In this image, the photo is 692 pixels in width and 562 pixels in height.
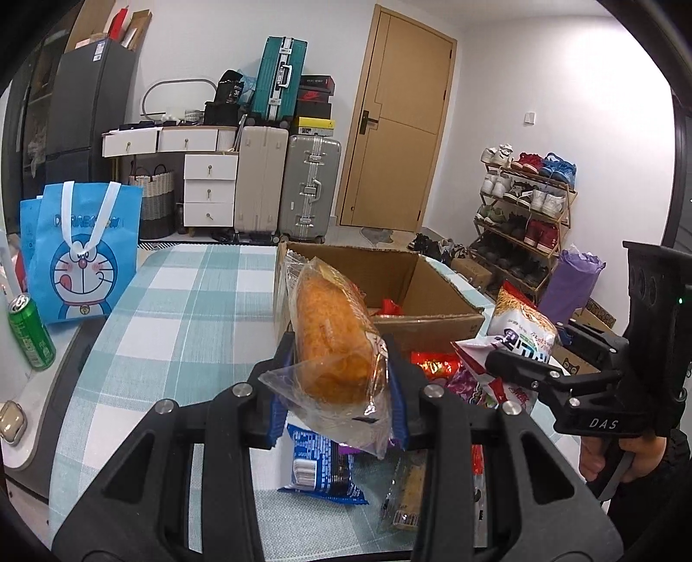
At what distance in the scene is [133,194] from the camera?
396mm

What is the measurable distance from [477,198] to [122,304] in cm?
255.2

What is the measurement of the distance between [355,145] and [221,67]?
139.5 cm

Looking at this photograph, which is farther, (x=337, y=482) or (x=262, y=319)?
(x=262, y=319)

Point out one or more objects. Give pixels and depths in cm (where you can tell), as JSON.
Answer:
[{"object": "teal-and-white checked tablecloth", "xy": [185, 311], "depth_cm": 34.6}, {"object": "wooden door", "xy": [402, 121], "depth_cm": 226.0}, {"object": "cardboard box", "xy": [429, 323], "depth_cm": 24.0}, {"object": "blue packet", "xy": [322, 466], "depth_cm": 17.3}, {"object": "clear-wrapped bar", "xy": [405, 493]}, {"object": "green can", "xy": [30, 332]}]

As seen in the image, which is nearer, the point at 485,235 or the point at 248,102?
the point at 248,102

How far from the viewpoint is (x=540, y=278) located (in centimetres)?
137.2

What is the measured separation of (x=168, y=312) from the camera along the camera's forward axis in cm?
33.2

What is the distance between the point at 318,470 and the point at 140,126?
2.057 meters

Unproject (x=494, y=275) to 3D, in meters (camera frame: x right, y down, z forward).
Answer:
(1.112, 0.023, 1.673)

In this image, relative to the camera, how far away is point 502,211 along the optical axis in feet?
5.566

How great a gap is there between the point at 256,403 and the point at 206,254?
517mm

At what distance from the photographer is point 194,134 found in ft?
4.455

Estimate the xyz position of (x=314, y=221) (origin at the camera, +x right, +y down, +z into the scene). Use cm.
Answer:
(-16.9, -35.4, 184.7)

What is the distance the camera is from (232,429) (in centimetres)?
5.9

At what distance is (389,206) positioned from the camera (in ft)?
8.573

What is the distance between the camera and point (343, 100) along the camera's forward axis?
199.7cm

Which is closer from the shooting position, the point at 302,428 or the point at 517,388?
the point at 517,388
